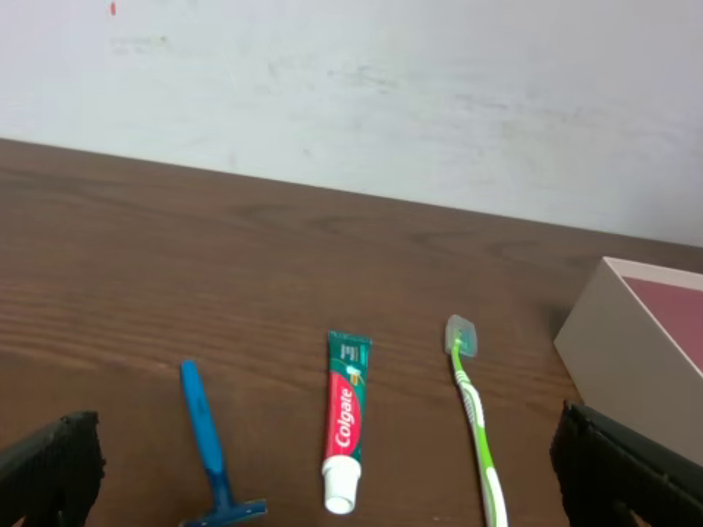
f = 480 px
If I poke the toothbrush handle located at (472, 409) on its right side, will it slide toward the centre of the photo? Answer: yes
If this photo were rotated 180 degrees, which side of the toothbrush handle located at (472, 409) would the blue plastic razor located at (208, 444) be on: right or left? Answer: right
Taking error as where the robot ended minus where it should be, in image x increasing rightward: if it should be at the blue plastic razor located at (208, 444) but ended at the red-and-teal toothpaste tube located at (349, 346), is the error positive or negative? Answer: positive
